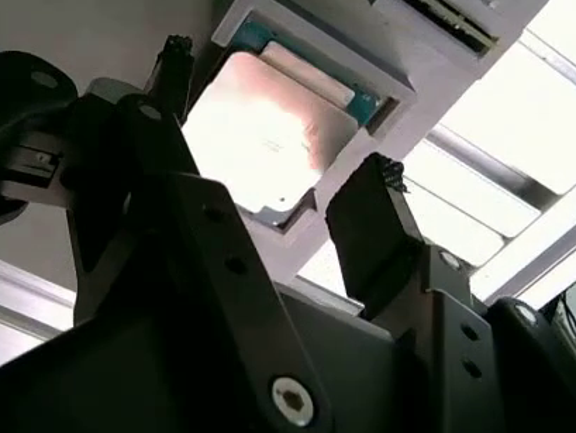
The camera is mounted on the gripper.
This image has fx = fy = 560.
point column 349, row 377 z-depth (centimetres) ... 8.1
point column 359, row 7 camera range (centimetres) ... 15.2
point column 444, row 160 / point column 254, row 208 distance (centimetres) ... 6.8
point column 444, row 160 depth value (centimetres) ... 19.4
measured depth of point column 223, row 9 (centimetres) ... 14.6
